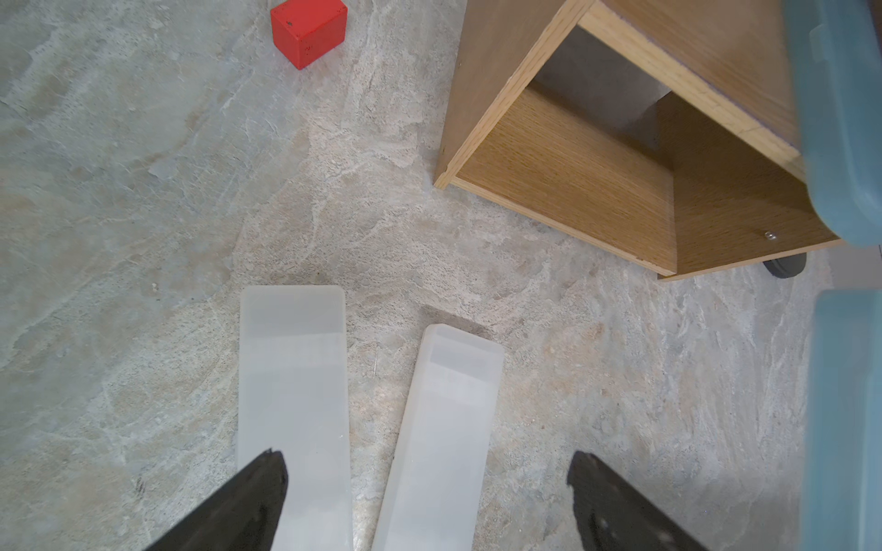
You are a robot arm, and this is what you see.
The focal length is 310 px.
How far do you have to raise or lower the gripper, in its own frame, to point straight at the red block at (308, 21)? Up 153 millimeters.
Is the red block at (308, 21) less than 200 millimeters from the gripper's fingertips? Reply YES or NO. NO.
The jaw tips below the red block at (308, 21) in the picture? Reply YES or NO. YES.
